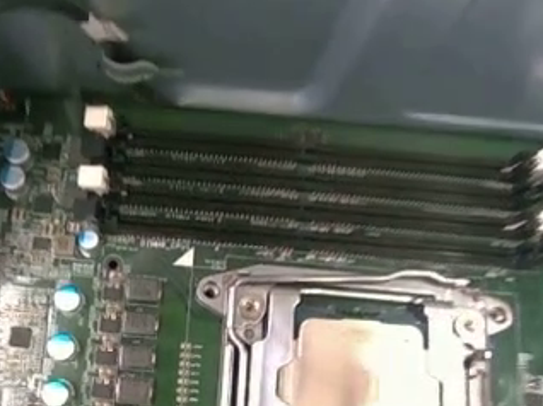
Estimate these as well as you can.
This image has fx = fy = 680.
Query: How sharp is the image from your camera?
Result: The image is rather soft and blurry, so fine details are hard to make out.
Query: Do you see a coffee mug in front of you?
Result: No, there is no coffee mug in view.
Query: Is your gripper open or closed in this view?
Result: I can't tell, because no gripper fingers are clearly visible in this view.
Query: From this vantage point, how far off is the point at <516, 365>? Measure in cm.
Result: 22.8 centimeters
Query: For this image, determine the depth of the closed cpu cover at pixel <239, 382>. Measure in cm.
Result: 20.7 centimeters
